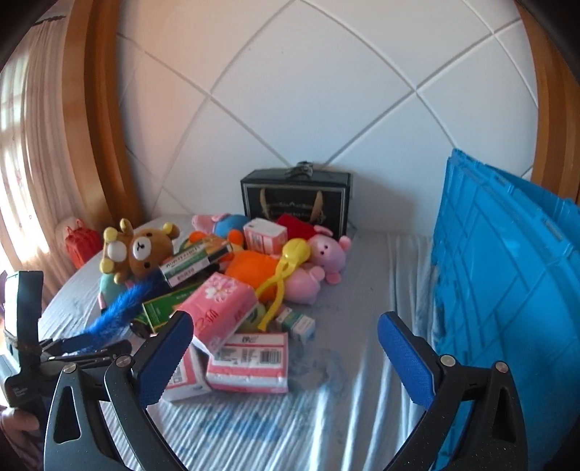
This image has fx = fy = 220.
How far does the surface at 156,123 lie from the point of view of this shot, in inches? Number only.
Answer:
25
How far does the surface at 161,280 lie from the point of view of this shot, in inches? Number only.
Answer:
15
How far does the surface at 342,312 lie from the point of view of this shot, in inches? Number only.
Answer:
16
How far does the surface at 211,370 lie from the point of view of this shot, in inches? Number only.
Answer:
10
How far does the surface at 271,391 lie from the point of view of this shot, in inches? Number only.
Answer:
11
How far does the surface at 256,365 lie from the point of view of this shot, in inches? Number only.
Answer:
11
